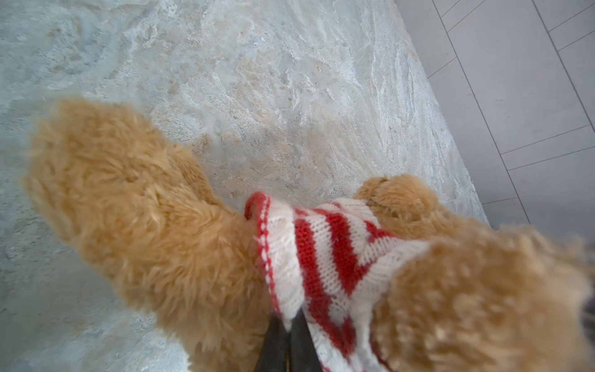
Checking: how far is the red-and-white striped sweater located at column 321, row 250 from my camera right now in centimetres? No need to be exact.
9 centimetres.
Given 20 centimetres, is the spot at pixel column 487, row 57 nearer the camera than that? Answer yes or no.
No.
What's the z-distance of the spot at pixel column 255, row 154 from the camera in centimetres? No need to be exact.
25 centimetres.
How far off is the spot at pixel column 136, row 108 from whoever took this picture in centimetres? No need to be exact.
20 centimetres.
Estimate depth: the spot at pixel column 484, row 33. Use centimetres. No need to be exact.
45 centimetres.
Which is the closer of the two, the spot at pixel column 460, row 185 or the spot at pixel column 130, row 77?
The spot at pixel column 130, row 77.
what depth is the spot at pixel column 530, row 56 at
Use centimetres. No need to be exact.
41 centimetres.
